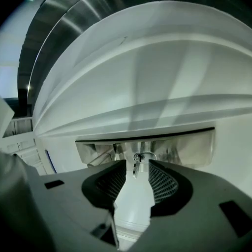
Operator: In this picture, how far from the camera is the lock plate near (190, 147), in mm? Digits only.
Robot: 89
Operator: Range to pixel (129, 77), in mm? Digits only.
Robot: 73
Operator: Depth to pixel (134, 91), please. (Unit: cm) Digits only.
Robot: 8
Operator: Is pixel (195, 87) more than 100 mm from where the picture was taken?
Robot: no
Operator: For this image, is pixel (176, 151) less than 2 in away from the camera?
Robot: no
